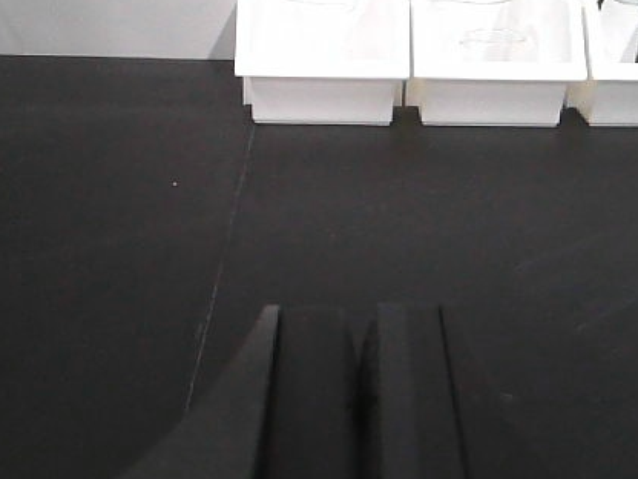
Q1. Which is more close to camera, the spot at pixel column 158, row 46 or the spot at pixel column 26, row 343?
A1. the spot at pixel column 26, row 343

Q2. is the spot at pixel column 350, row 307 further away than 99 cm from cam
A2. nope

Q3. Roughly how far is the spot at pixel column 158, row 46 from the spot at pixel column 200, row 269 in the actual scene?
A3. 46.7 cm

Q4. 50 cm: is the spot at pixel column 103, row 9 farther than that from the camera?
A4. yep

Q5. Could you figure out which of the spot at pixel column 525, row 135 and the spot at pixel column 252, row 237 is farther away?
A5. the spot at pixel column 525, row 135

